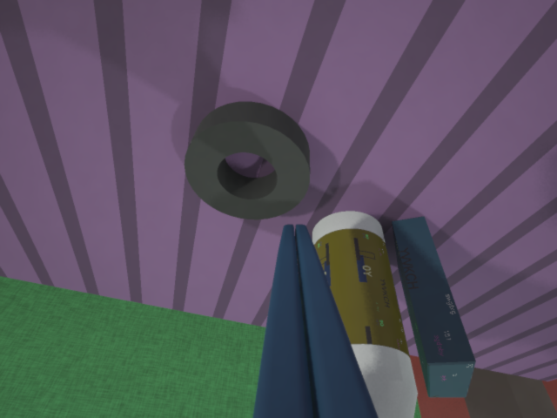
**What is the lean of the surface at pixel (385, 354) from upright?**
about 0 deg

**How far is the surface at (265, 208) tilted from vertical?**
about 90 deg

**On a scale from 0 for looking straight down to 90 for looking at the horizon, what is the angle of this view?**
about 46 deg

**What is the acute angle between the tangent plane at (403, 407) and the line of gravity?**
about 22 deg

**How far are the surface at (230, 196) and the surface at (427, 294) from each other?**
about 12.0 cm

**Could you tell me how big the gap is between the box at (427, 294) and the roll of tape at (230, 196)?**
about 7.0 cm

